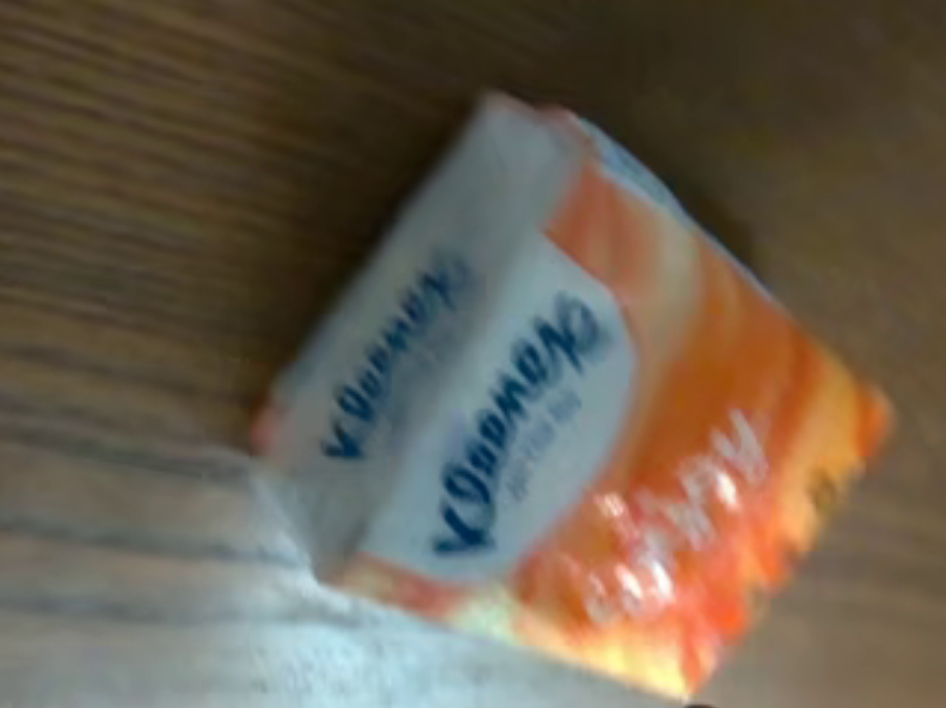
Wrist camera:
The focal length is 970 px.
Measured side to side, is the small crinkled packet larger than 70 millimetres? no
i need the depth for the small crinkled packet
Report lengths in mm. 106
